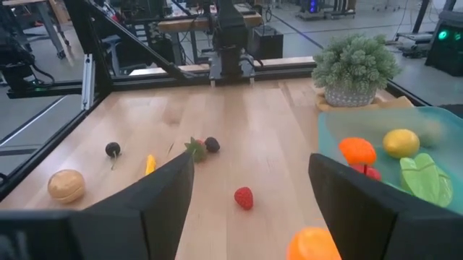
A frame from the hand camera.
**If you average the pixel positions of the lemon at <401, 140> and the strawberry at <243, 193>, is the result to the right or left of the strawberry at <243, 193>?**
Right.

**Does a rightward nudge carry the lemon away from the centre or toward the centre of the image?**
Away from the centre.

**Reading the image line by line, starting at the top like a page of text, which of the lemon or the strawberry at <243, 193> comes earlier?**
The lemon.

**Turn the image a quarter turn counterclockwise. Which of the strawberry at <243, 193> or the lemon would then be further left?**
The lemon.

